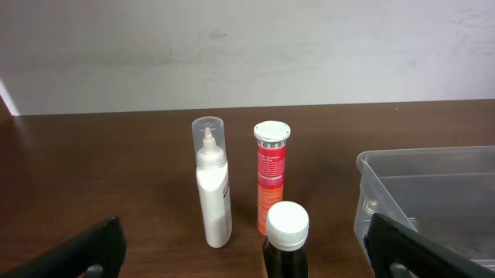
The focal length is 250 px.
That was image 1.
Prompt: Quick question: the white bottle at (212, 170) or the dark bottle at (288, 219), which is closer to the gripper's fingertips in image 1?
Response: the dark bottle

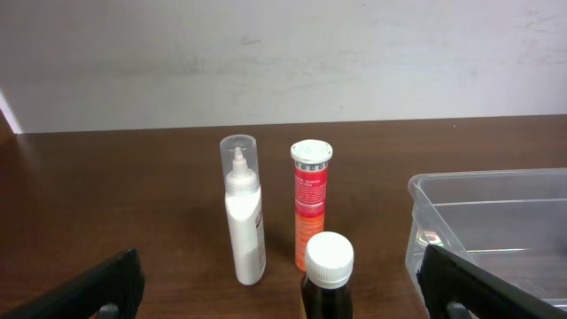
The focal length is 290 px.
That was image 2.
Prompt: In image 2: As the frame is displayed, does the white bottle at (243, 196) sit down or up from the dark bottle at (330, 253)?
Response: up

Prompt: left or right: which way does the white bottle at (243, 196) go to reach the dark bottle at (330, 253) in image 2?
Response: right

